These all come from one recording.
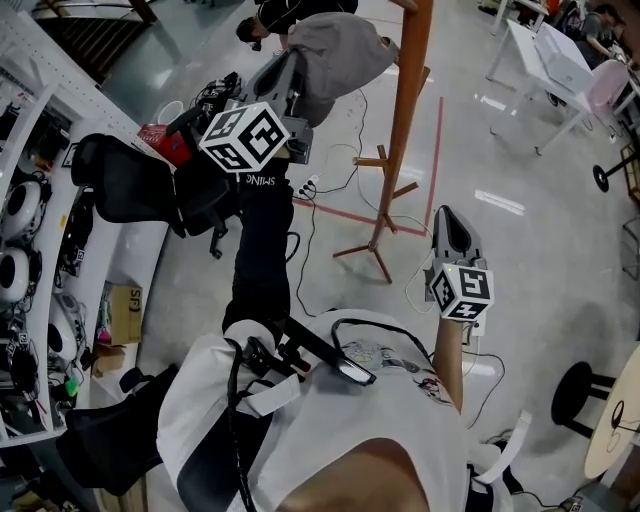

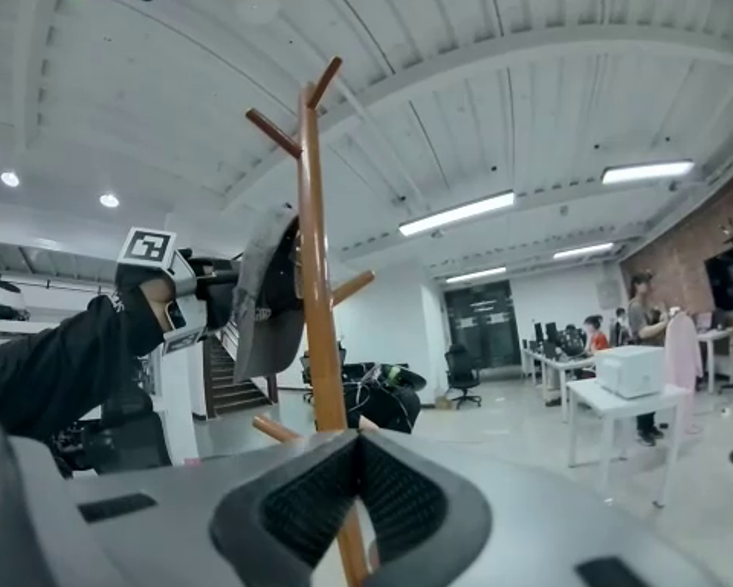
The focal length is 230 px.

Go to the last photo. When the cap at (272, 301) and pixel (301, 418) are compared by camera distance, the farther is pixel (301, 418).
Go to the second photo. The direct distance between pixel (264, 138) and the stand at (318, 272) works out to 189 cm.
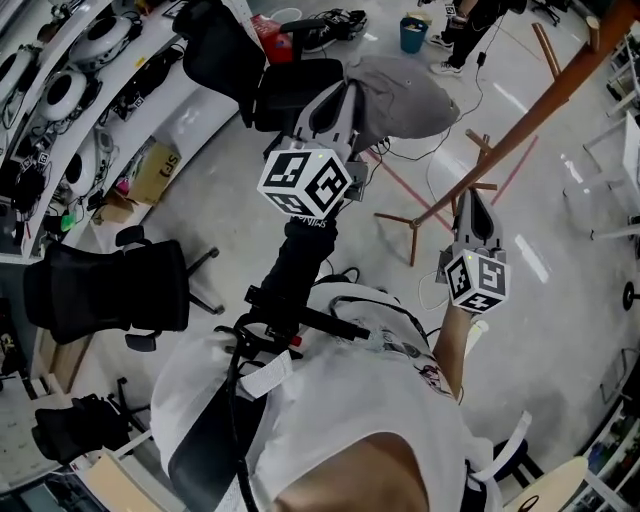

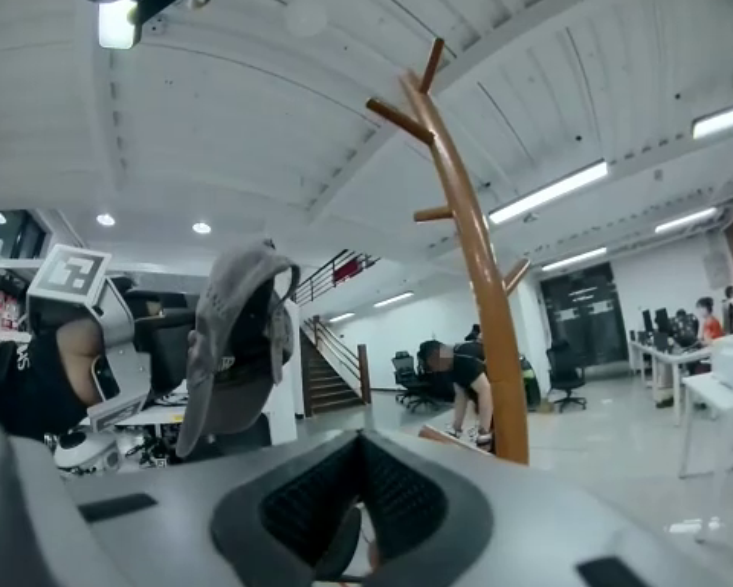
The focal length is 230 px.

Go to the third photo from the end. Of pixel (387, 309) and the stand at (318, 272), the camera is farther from pixel (387, 309).
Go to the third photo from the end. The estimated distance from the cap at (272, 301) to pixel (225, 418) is 420 cm.
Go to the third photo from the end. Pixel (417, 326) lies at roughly 405 cm from the camera.
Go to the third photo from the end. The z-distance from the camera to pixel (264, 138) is 153 cm.
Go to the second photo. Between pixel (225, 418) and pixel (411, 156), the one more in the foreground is pixel (411, 156).
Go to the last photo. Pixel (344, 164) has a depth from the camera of 186 cm.
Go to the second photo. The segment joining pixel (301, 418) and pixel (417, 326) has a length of 250 cm.
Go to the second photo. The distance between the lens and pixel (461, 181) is 225 cm.
